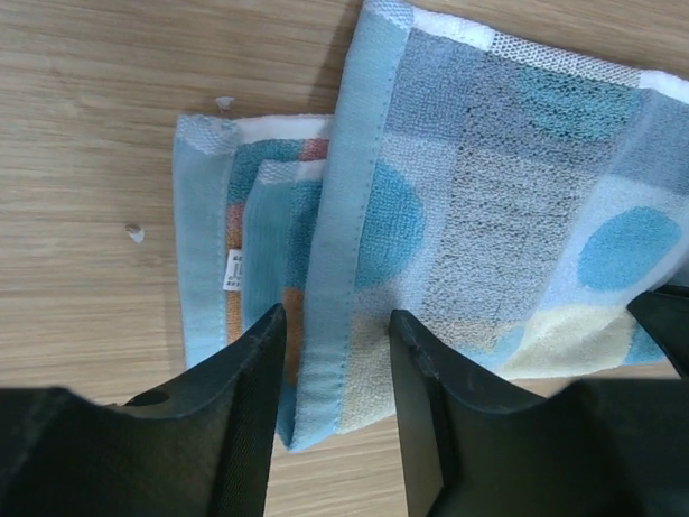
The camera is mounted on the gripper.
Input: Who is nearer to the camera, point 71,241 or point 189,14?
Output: point 189,14
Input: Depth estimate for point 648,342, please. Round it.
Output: 24 cm
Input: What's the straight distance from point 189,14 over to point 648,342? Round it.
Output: 26 cm
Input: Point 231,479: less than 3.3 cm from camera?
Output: no
